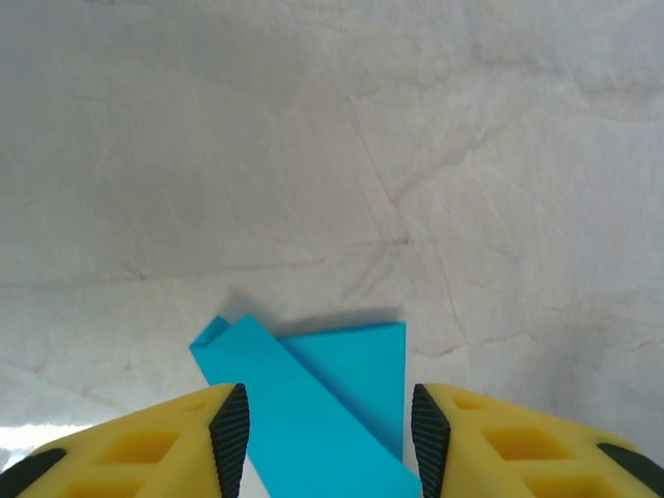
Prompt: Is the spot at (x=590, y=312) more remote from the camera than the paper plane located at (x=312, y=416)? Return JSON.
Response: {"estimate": true}

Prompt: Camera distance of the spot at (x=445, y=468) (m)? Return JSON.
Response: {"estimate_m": 0.075}

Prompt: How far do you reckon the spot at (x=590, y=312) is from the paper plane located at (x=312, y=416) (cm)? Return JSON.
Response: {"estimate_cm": 15.9}

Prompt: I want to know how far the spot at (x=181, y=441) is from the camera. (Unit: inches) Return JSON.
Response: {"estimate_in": 2.6}

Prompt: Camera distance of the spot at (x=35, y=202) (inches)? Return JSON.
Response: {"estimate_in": 4.5}

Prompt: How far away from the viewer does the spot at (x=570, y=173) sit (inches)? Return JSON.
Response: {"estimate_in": 7.6}

